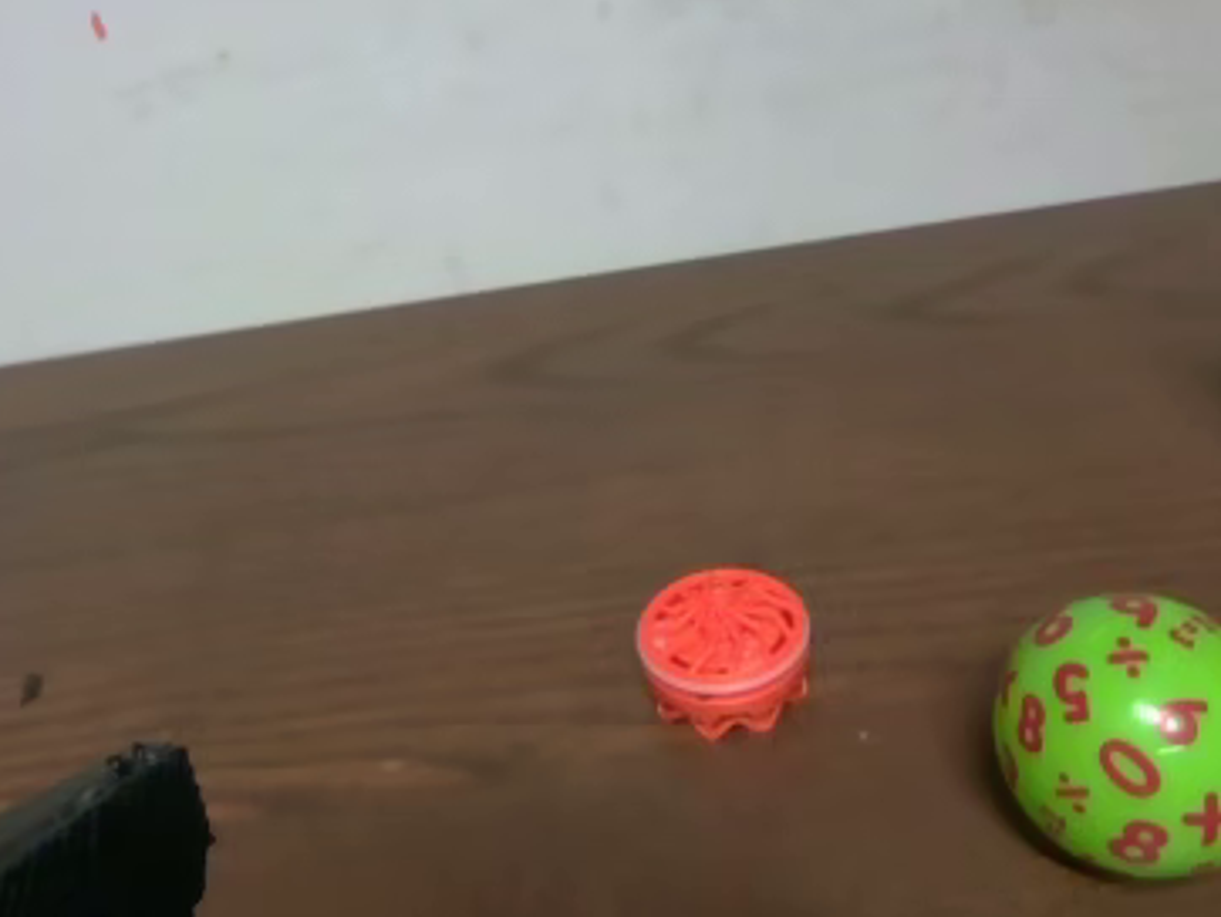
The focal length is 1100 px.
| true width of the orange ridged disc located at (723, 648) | 5 cm |
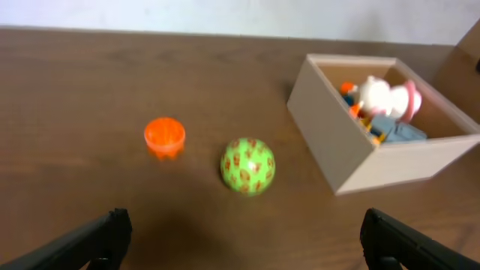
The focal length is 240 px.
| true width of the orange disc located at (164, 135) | 5 cm |
